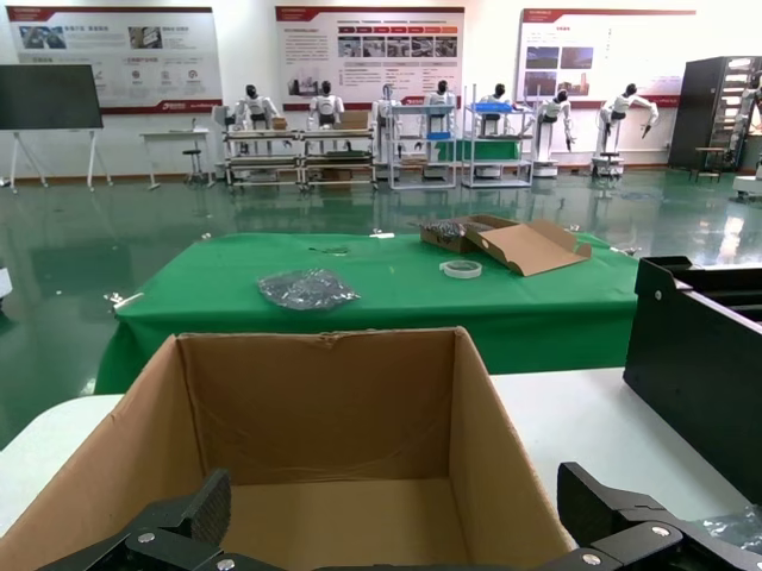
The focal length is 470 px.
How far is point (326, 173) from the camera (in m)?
6.796
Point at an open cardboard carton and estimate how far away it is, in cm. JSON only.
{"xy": [525, 244], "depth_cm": 117.9}
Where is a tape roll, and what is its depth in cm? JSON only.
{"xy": [460, 269], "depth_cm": 109.6}
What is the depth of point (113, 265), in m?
3.836
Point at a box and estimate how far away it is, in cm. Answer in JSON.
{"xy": [322, 403], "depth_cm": 40.8}
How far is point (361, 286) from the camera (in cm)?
100.4
